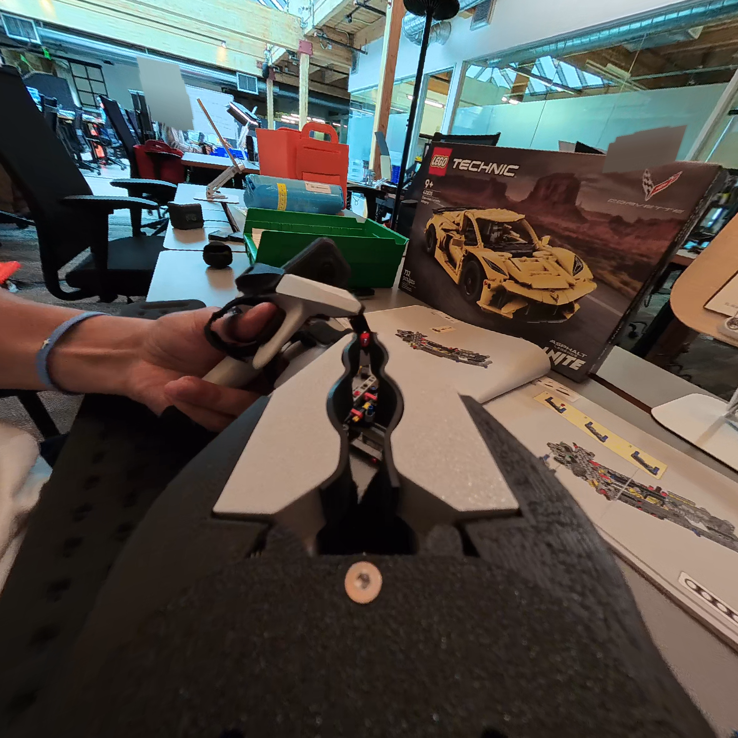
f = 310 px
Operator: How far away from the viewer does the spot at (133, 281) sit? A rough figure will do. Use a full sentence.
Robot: In this image, the depth of the spot at (133, 281) is roughly 1.1 m.
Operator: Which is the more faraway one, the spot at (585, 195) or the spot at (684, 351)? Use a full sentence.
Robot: Looking at the spot at (585, 195) and the spot at (684, 351), the one further back is the spot at (684, 351).
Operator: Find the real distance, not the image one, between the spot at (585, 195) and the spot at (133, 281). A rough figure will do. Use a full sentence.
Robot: The spot at (585, 195) and the spot at (133, 281) sit about 1.3 m from each other.
